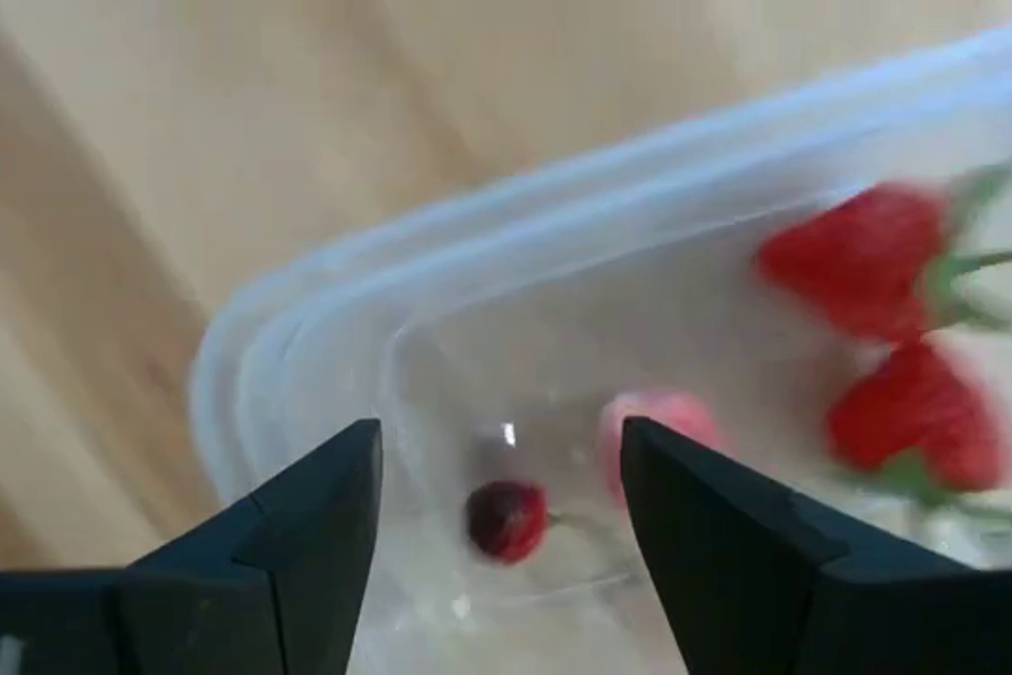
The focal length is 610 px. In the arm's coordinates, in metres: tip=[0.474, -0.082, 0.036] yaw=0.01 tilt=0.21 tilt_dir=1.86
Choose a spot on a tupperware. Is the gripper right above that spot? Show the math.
Tupperware: pixel (559, 291)
Going straight down, the gripper lands at: (499, 399)
Offset right in the picture ≈ 0.013 m
Offset up in the picture ≈ 0.025 m
Picture right, in the arm's axes = (cos(yaw), sin(yaw)) = (cos(0.01), sin(0.01)) = (1.000, 0.010)
Picture up, in the arm's axes = (-sin(yaw), cos(yaw)) = (-0.010, 1.000)
Move = offset right * picture right + offset up * picture up = 0.013 * (1.000, 0.010) + 0.025 * (-0.010, 1.000) = (0.013, 0.025) m
Goal = tip + move = (0.474, -0.082) + (0.013, 0.025) = (0.487, -0.057) m
Distance to move = sqrt(0.013^2 + 0.025^2) = 0.028 m
Lined up (within 0.02 m)? 0.028 >= 0.02, so no
